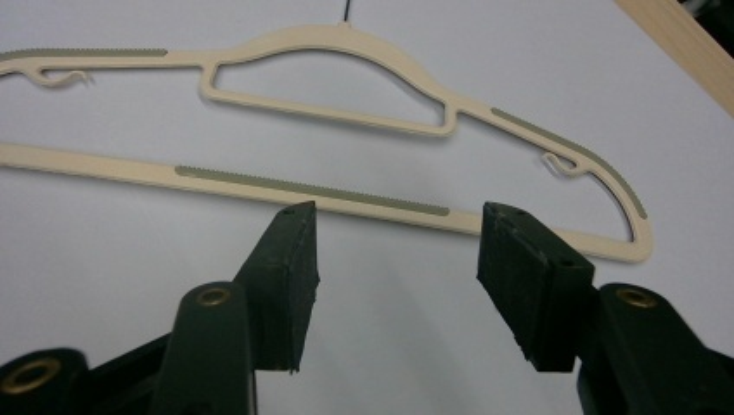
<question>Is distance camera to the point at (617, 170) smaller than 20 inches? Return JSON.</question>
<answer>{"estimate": true}</answer>
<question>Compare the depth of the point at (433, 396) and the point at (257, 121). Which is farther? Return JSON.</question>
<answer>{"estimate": "point at (257, 121)"}</answer>
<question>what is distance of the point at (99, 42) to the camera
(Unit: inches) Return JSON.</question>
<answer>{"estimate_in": 8.8}</answer>
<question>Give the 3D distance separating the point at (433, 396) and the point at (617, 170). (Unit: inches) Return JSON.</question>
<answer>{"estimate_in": 7.5}</answer>
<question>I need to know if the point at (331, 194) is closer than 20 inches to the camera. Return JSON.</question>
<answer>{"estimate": true}</answer>
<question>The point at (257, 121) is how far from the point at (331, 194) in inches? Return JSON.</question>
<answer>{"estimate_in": 2.5}</answer>
